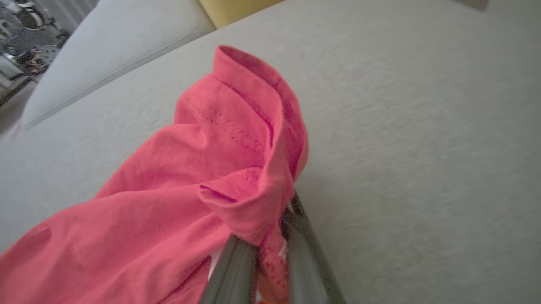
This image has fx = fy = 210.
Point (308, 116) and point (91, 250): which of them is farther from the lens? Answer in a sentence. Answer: Point (308, 116), it's more distant.
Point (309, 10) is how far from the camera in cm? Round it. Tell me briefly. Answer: 31 cm from the camera.
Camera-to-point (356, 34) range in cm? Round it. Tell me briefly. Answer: Approximately 24 cm.
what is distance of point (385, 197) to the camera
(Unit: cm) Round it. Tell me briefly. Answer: Roughly 13 cm.
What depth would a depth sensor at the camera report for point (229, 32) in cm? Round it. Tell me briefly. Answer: 33 cm or so.
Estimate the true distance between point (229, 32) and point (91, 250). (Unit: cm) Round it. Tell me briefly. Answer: About 34 cm apart.
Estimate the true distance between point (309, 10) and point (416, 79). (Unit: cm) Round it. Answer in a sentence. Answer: I get 22 cm.
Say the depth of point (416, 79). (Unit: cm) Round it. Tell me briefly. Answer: Depth: 18 cm.
